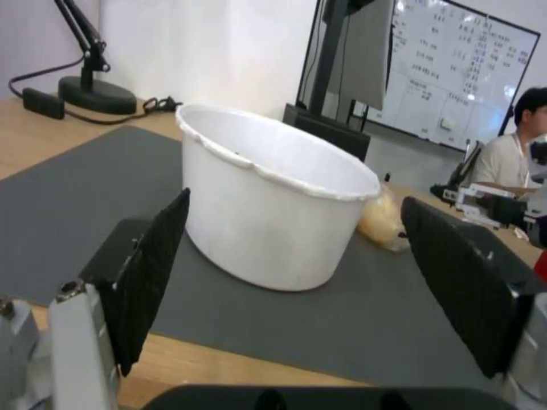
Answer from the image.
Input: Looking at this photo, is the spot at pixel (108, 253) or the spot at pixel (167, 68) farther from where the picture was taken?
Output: The spot at pixel (167, 68)
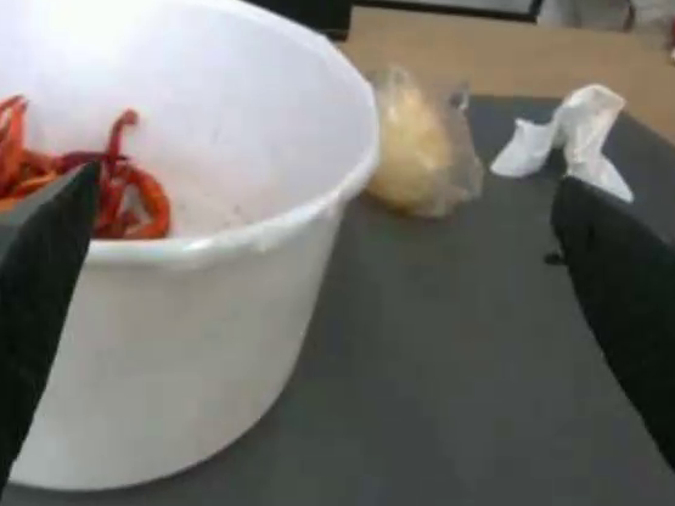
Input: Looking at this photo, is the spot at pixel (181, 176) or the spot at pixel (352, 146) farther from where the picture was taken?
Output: The spot at pixel (181, 176)
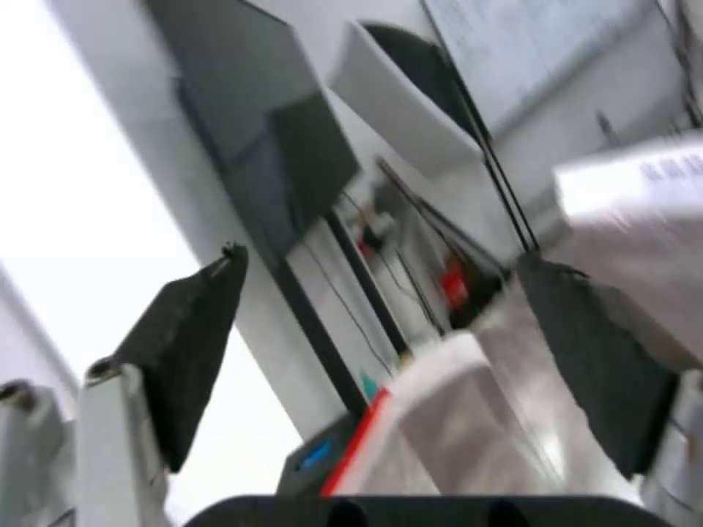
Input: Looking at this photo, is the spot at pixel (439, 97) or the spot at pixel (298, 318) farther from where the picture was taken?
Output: The spot at pixel (439, 97)
